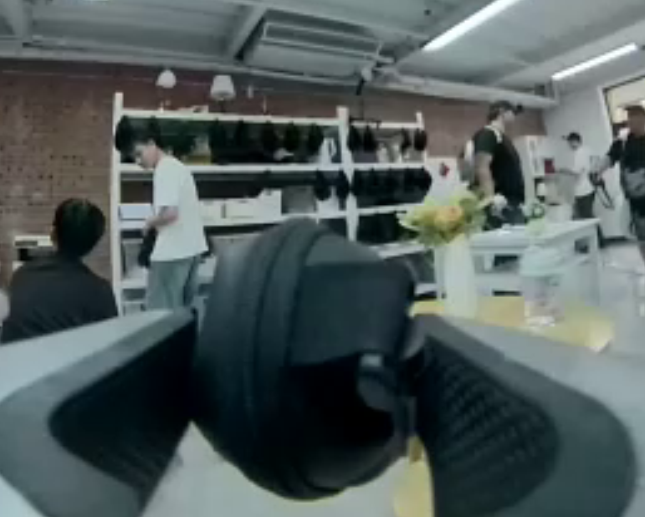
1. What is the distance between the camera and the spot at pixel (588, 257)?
Somewhere near 2192 mm.
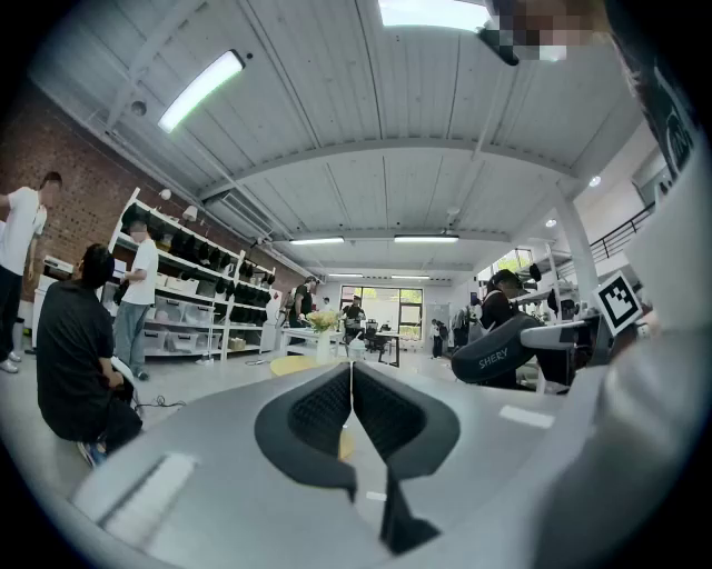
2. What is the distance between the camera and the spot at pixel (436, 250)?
Somewhere near 4212 mm.
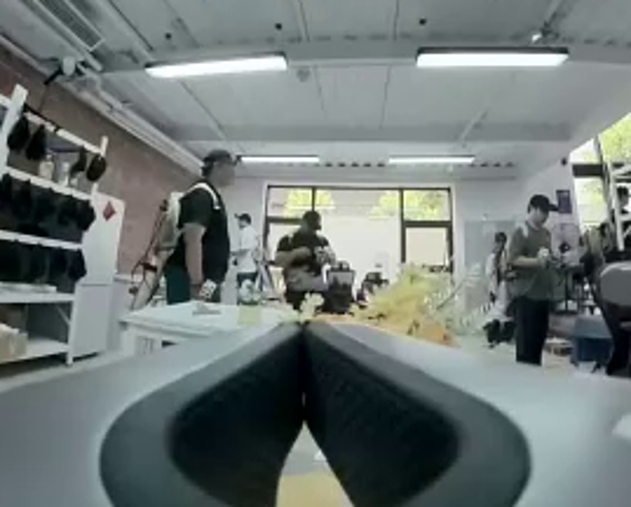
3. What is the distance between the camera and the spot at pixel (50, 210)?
Somewhere near 2369 mm.
